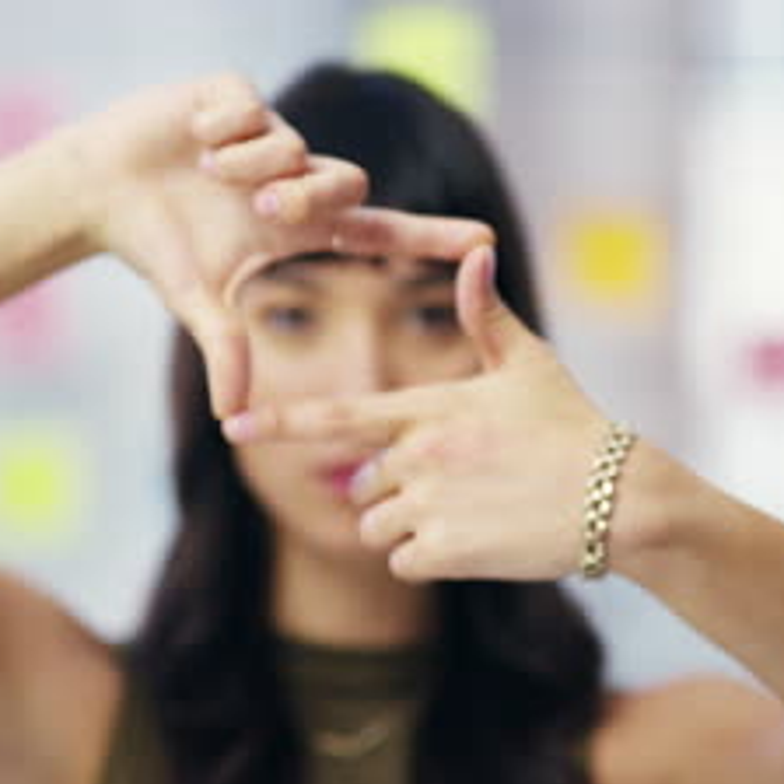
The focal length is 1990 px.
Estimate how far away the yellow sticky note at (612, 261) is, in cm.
375.0
